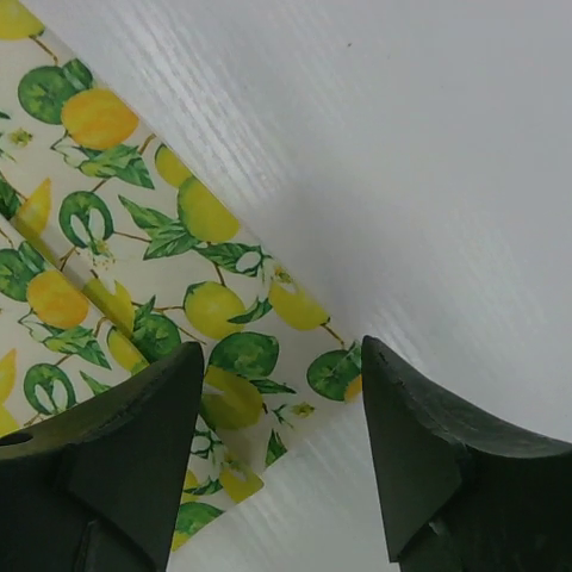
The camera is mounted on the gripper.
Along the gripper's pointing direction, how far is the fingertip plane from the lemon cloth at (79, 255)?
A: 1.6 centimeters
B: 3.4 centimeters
B: 3.4 centimeters
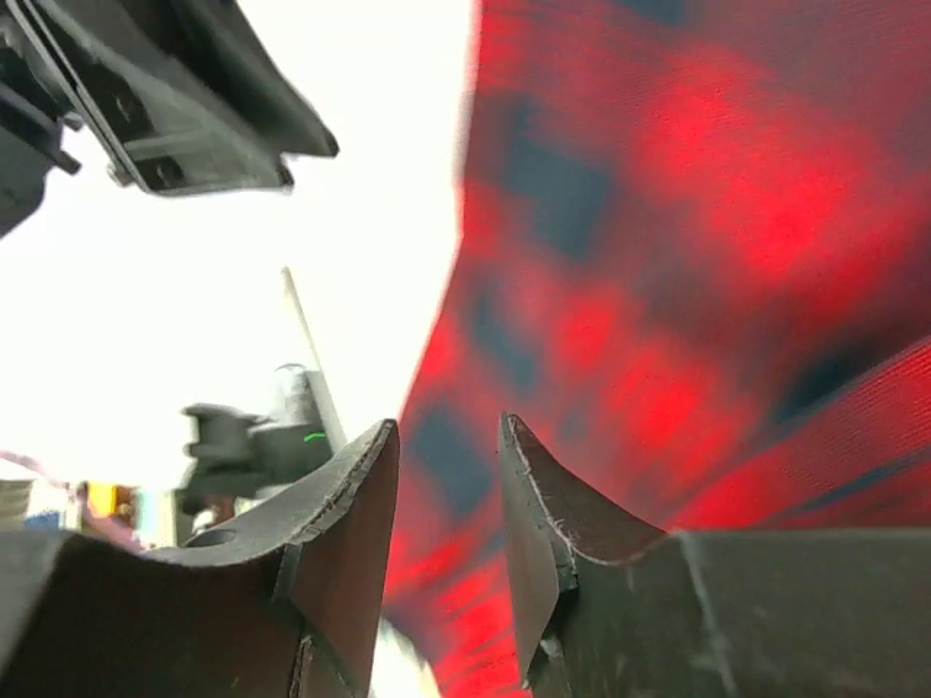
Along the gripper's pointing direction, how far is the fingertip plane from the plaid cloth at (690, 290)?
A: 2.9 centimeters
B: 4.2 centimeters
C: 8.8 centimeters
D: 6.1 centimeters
D: 6.1 centimeters
